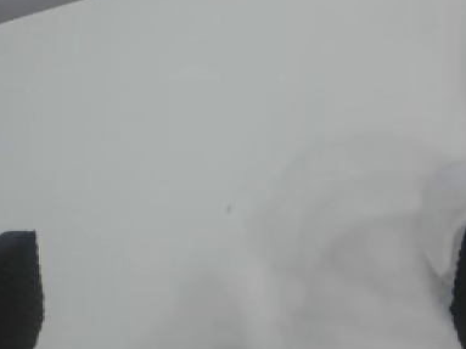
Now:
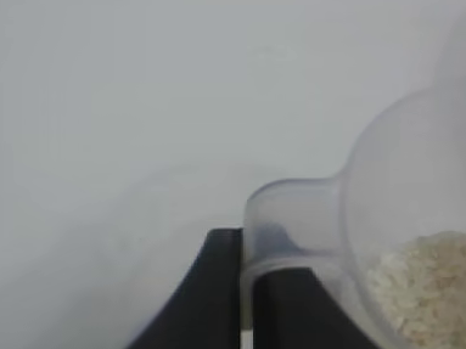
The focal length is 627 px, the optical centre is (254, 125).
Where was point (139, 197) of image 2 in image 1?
[237, 179]
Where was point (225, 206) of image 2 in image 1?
[305, 180]
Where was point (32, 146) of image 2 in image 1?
[149, 148]
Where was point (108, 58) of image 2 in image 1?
[199, 75]
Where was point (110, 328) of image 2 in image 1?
[227, 275]
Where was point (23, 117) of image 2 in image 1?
[139, 127]
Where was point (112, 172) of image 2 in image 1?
[213, 162]
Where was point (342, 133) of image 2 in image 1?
[395, 115]
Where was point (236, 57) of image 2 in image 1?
[302, 63]
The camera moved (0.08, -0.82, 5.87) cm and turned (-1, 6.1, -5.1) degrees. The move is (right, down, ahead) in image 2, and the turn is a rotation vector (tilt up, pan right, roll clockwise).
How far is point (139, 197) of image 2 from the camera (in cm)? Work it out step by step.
Same point in image 1: (237, 179)
Lens distortion: small
Without the rotation = (237, 179) rotated by (1, -6.1, 5.1) degrees = (166, 164)
Disparity in y = 164 - 197 = -33 px
Pixels from centre = 164 - 125 = 39 px
Depth = (focal length * move down - pixels from centre * move ahead) / disparity = (627 * (-0.82) - 39 * 5.87) / (-33) = (-514.14 - 228.93) / (-33) = -743.07 / (-33) = 22.5 cm
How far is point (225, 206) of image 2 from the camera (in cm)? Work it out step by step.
Same point in image 1: (305, 180)
Lens distortion: small
Without the rotation = (305, 180) rotated by (1, -6.1, 5.1) degrees = (234, 170)
Disparity in y = 170 - 206 = -36 px
Pixels from centre = 170 - 125 = 45 px
Depth = (focal length * move down - pixels from centre * move ahead) / disparity = (627 * (-0.82) - 45 * 5.87) / (-36) = (-514.14 - 264.15) / (-36) = -778.29 / (-36) = 21.6 cm
